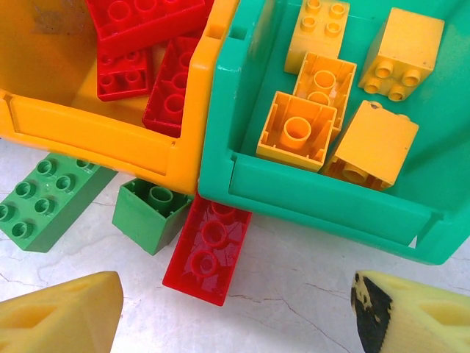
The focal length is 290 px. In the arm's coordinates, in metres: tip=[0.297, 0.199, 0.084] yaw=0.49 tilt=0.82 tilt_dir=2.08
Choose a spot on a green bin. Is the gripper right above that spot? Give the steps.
Green bin: pixel (315, 191)
Where the gripper would land: (237, 286)
Gap right in the image ≈ 0.036 m
Gap up in the image ≈ 0.041 m
Image right, in the arm's axes = (cos(yaw), sin(yaw)) = (cos(0.49), sin(0.49)) = (0.882, 0.471)
Image up, in the arm's axes = (-sin(yaw), cos(yaw)) = (-0.471, 0.882)
Move = gap right · image right + gap up · image up = 0.036 · (0.882, 0.471) + 0.041 · (-0.471, 0.882) = (0.012, 0.053) m
Target = tip + move = (0.297, 0.199) + (0.012, 0.053) = (0.309, 0.252) m
Length of the move = √(0.012² + 0.053²) = 0.054 m
Lined up (within 0.02 m)? 0.054 ≥ 0.02, so no
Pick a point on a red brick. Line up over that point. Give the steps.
Red brick: pixel (207, 251)
Where the gripper would land: (237, 286)
Gap right in the image ≈ -0.015 m
Gap up in the image ≈ 0.017 m
Image right, in the arm's axes = (cos(yaw), sin(yaw)) = (cos(0.49), sin(0.49)) = (0.882, 0.471)
Image up, in the arm's axes = (-sin(yaw), cos(yaw)) = (-0.471, 0.882)
Move = gap right · image right + gap up · image up = -0.015 · (0.882, 0.471) + 0.017 · (-0.471, 0.882) = (-0.021, 0.008) m
Target = tip + move = (0.297, 0.199) + (-0.021, 0.008) = (0.276, 0.207) m
Length of the move = √((-0.021)² + 0.008²) = 0.022 m
Lined up before the move (within 0.02 m)? 0.022 ≥ 0.02, so no
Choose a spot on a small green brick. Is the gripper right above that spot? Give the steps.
Small green brick: pixel (150, 213)
Where the gripper would land: (237, 286)
Gap right in the image ≈ -0.043 m
Gap up in the image ≈ 0.034 m
Image right, in the arm's axes = (cos(yaw), sin(yaw)) = (cos(0.49), sin(0.49)) = (0.882, 0.471)
Image up, in the arm's axes = (-sin(yaw), cos(yaw)) = (-0.471, 0.882)
Move = gap right · image right + gap up · image up = -0.043 · (0.882, 0.471) + 0.034 · (-0.471, 0.882) = (-0.054, 0.010) m
Target = tip + move = (0.297, 0.199) + (-0.054, 0.010) = (0.243, 0.209) m
Length of the move = √((-0.054)² + 0.010²) = 0.055 m
Lined up (within 0.02 m)? 0.055 ≥ 0.02, so no
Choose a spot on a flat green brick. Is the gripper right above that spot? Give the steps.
Flat green brick: pixel (48, 199)
Where the gripper would land: (237, 286)
Gap right in the image ≈ -0.103 m
Gap up in the image ≈ 0.045 m
Image right, in the arm's axes = (cos(yaw), sin(yaw)) = (cos(0.49), sin(0.49)) = (0.882, 0.471)
Image up, in the arm's axes = (-sin(yaw), cos(yaw)) = (-0.471, 0.882)
Move = gap right · image right + gap up · image up = -0.103 · (0.882, 0.471) + 0.045 · (-0.471, 0.882) = (-0.112, -0.009) m
Target = tip + move = (0.297, 0.199) + (-0.112, -0.009) = (0.185, 0.190) m
Length of the move = √((-0.112)² + (-0.009)²) = 0.112 m
Lined up (within 0.02 m)? 0.112 ≥ 0.02, so no
